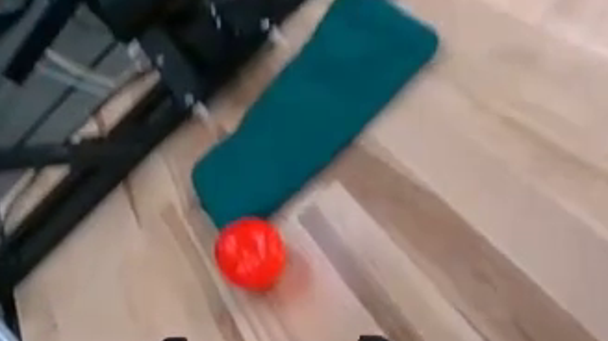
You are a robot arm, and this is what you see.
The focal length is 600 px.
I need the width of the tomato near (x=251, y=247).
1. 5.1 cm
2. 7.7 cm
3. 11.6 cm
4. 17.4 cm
1
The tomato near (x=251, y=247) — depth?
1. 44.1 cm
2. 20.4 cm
1
